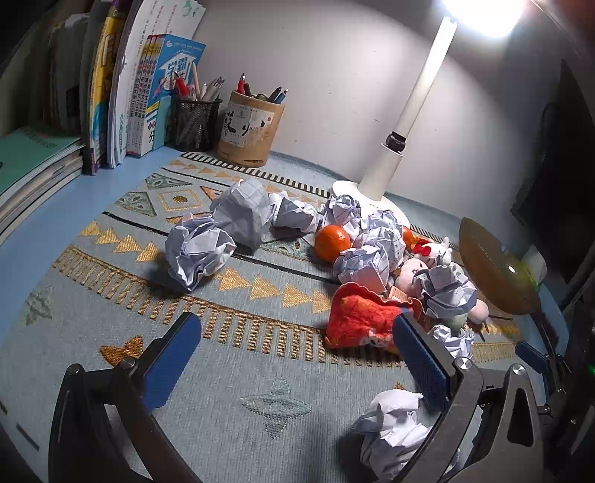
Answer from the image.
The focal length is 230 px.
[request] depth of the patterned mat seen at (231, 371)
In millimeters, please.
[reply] 129
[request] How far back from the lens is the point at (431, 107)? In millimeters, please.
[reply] 345
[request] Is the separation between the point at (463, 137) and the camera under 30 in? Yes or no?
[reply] yes
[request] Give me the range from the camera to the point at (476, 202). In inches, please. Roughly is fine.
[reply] 18
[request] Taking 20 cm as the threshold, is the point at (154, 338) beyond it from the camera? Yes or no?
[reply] no
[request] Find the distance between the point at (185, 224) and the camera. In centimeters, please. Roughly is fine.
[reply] 16
